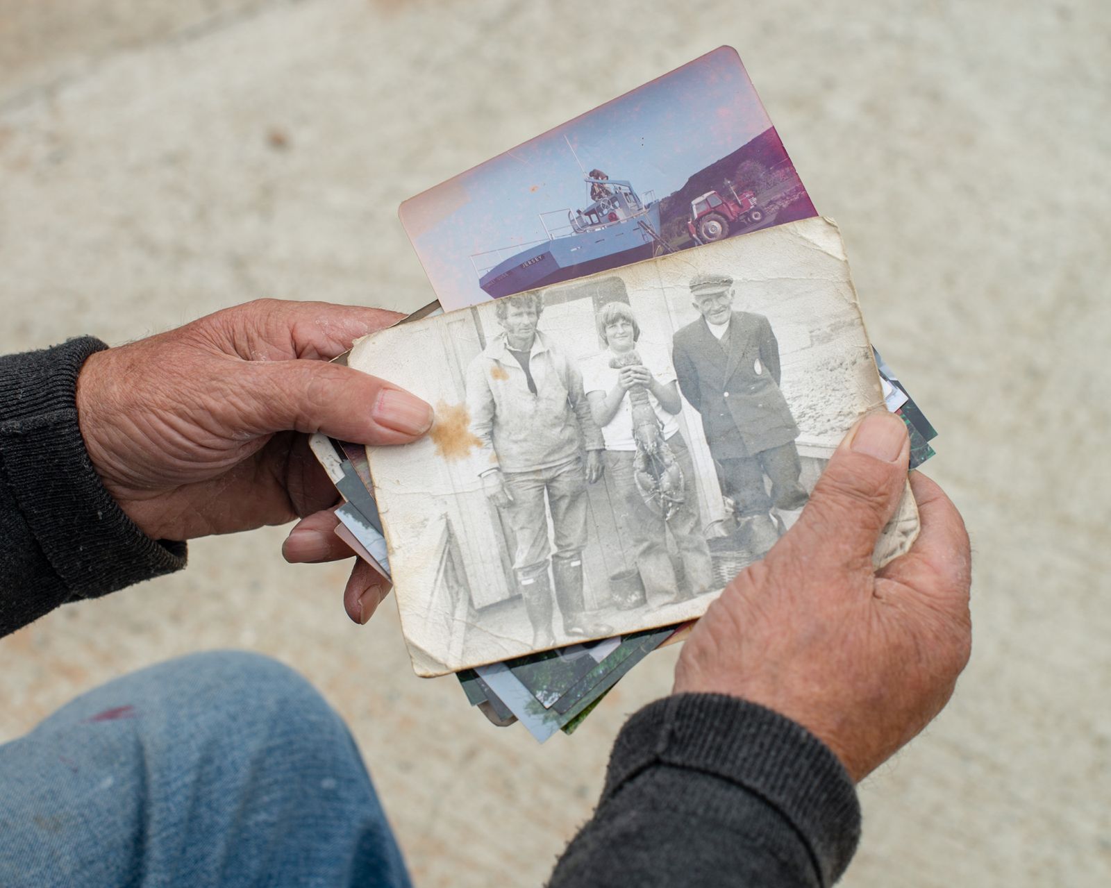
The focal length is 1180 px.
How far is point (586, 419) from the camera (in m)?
0.318
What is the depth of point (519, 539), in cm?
31.9
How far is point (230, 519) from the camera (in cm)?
37.3
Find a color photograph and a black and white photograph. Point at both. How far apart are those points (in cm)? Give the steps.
Color photograph: at (610, 187), depth ~ 33.2 cm
Black and white photograph: at (616, 445), depth ~ 31.8 cm
Offset in the image plane ~ 7.3 cm
Depth offset = 33.2 - 31.8 = 1.4 cm
Distance = sqrt(offset in the image plane**2 + depth offset**2) = sqrt(7.3**2 + 1.4**2) = 7.4 cm
